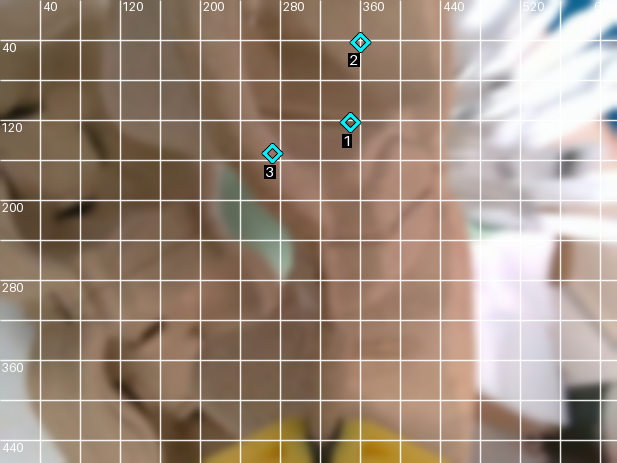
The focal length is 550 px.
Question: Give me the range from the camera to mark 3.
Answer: 81 millimetres

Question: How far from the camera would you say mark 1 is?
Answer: 109 millimetres

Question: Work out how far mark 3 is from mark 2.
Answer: 37 millimetres

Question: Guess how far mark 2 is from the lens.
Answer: 105 millimetres

